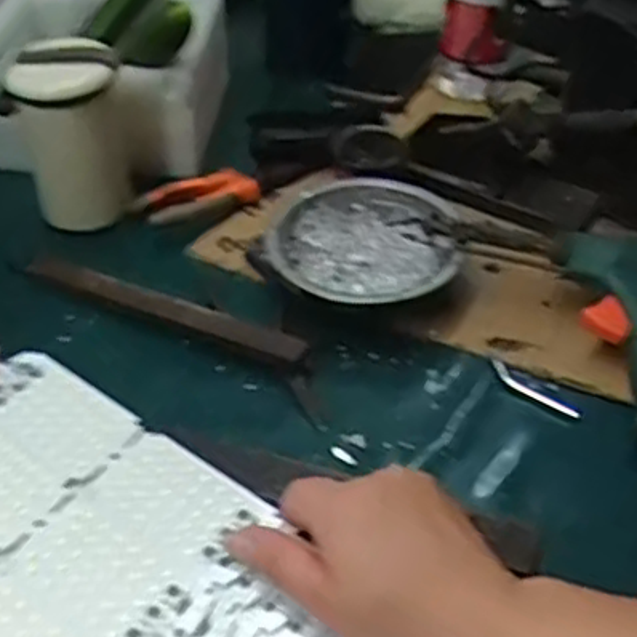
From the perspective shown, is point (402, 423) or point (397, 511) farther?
point (402, 423)

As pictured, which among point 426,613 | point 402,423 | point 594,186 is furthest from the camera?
point 594,186

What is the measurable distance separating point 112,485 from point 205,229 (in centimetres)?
26.5

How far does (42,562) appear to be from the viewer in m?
0.409

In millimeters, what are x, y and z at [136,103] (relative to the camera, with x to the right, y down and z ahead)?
(-128, -152, 623)

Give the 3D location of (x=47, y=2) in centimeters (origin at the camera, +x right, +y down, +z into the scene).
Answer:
(-22.8, -26.6, 73.3)

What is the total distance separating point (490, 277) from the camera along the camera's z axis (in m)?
0.608

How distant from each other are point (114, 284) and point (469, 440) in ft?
0.824

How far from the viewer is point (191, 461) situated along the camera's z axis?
45.2 cm

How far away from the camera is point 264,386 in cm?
54.2

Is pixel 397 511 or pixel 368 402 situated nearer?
pixel 397 511

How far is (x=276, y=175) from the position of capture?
69.9cm

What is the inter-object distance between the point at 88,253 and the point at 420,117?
29.2 centimetres

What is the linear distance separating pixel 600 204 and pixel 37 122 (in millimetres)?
411

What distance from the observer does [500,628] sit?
37.1 cm

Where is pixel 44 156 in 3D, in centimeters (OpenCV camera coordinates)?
(-19.2, -11.4, 61.5)

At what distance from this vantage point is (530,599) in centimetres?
38.2

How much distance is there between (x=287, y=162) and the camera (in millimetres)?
701

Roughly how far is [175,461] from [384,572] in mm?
127

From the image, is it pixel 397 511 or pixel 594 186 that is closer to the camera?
pixel 397 511

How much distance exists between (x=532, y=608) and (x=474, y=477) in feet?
0.452

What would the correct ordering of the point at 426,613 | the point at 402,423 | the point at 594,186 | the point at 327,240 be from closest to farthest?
the point at 426,613 < the point at 402,423 < the point at 327,240 < the point at 594,186

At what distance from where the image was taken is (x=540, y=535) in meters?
0.447
